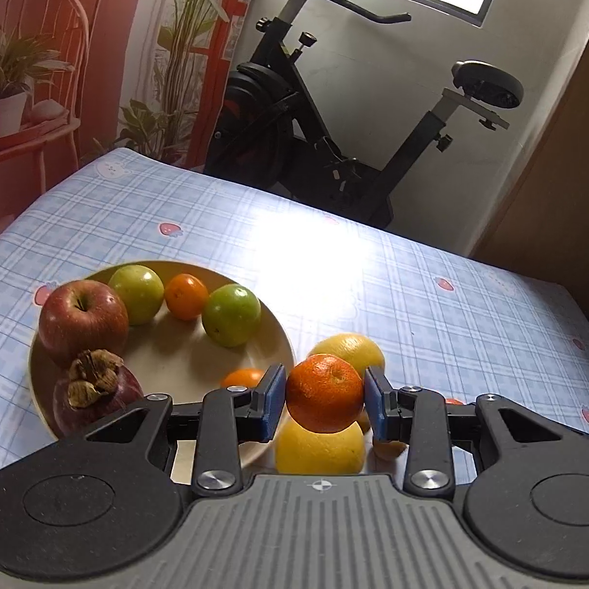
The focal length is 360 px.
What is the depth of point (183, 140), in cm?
96.7
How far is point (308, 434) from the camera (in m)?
0.19
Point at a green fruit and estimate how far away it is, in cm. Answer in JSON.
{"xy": [231, 311], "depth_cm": 25.8}
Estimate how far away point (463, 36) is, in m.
0.93
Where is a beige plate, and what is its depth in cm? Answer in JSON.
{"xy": [172, 357], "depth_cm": 25.0}
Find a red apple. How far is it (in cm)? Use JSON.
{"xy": [83, 316], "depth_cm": 18.5}
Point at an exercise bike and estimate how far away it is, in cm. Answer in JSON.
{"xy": [256, 149], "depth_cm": 114.3}
